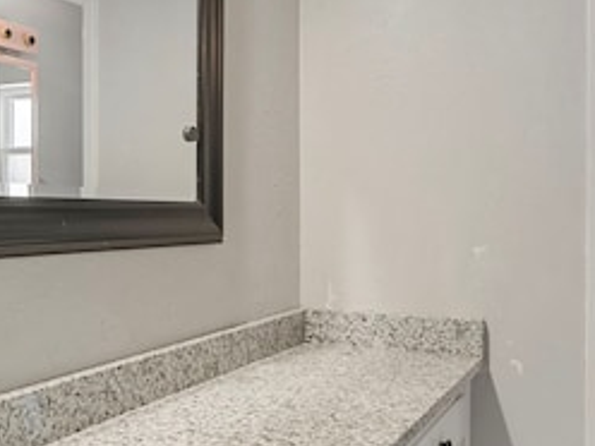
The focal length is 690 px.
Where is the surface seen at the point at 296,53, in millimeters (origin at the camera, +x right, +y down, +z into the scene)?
(1, -512, 2080)

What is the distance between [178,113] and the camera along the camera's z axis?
1.59 m

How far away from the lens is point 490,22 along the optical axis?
1843 mm

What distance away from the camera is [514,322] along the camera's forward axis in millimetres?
1843

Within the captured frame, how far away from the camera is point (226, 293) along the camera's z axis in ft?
5.80

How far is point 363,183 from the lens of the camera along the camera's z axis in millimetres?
2019

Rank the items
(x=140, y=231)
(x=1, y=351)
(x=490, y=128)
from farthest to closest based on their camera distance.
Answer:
(x=490, y=128), (x=140, y=231), (x=1, y=351)

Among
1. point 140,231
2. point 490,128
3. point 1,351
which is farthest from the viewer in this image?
point 490,128

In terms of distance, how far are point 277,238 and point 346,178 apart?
0.27 meters

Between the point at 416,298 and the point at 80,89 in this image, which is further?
the point at 416,298

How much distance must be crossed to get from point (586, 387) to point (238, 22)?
130 centimetres

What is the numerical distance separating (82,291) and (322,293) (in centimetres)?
91

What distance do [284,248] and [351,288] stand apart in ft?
0.76

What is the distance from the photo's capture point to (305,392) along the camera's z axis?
152 centimetres

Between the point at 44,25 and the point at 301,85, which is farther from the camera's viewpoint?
the point at 301,85

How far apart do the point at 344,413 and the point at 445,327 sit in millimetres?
632

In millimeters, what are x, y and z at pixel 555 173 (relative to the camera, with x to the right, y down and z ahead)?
(676, -130, 1774)

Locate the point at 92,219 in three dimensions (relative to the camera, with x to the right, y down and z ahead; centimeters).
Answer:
(-38, -1, 133)

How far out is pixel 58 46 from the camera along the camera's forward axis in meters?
1.29

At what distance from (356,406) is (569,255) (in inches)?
29.2

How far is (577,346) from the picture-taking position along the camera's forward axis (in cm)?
177

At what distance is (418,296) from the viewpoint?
196 centimetres

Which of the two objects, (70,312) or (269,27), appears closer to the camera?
(70,312)
